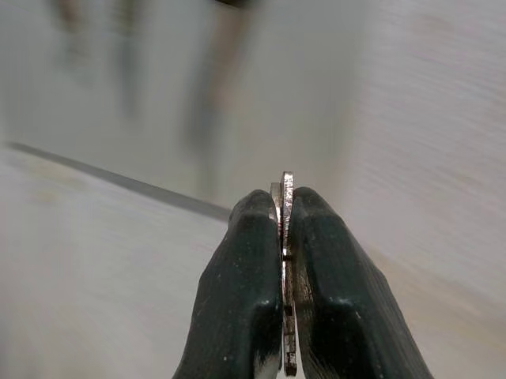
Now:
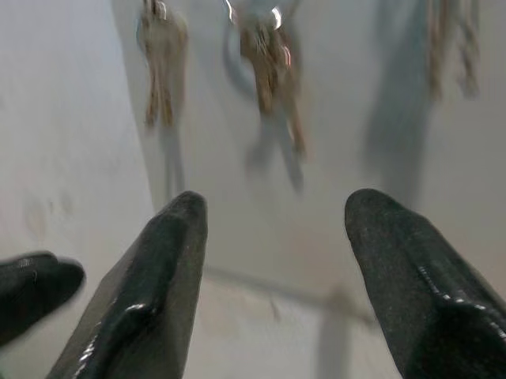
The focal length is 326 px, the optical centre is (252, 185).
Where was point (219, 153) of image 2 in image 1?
[47, 59]
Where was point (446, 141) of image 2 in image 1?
[159, 71]
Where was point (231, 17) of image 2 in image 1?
out of view
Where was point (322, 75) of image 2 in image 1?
[105, 17]
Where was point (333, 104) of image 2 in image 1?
[110, 38]
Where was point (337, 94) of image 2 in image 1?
[112, 32]
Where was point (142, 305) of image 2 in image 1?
on the gripper
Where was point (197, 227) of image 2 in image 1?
on the gripper
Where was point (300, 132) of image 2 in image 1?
[94, 52]
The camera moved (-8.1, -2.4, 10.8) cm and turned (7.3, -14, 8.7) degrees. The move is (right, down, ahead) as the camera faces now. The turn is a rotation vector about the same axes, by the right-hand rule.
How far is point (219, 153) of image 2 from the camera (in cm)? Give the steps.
Same point in image 1: (47, 59)
Lens distortion: small
Without the rotation = (47, 59) rotated by (-7.3, 14, -8.7) degrees = (139, 138)
Disparity in x = 139 − 219 = -80 px
Pixels from centre = 139 − 252 = -113 px
Depth = (focal length × move right − pixels from centre × move ahead) ÷ disparity = (326 × (-8.1) − (-113) × 10.8) ÷ (-80) = (-2640.6 − (-1220.4)) ÷ (-80) = -1420.2 ÷ (-80) = 17.8 cm
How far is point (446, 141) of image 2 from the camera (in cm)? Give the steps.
Same point in image 1: (159, 71)
Lens distortion: small
Without the rotation = (159, 71) rotated by (-7.3, 14, -8.7) degrees = (231, 128)
Disparity in x = 231 − 446 = -215 px
Pixels from centre = 231 − 252 = -21 px
Depth = (focal length × move right − pixels from centre × move ahead) ÷ disparity = (326 × (-8.1) − (-21) × 10.8) ÷ (-215) = (-2640.6 − (-226.8)) ÷ (-215) = -2413.8 ÷ (-215) = 11.2 cm
